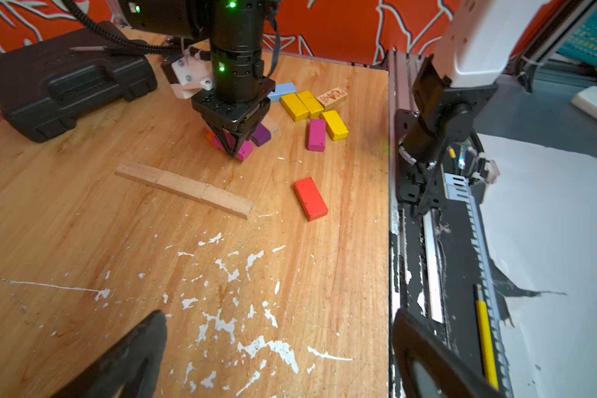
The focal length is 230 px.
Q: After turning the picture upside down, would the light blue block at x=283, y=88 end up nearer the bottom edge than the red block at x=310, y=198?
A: Yes.
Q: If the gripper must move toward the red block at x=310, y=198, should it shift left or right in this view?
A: Right.
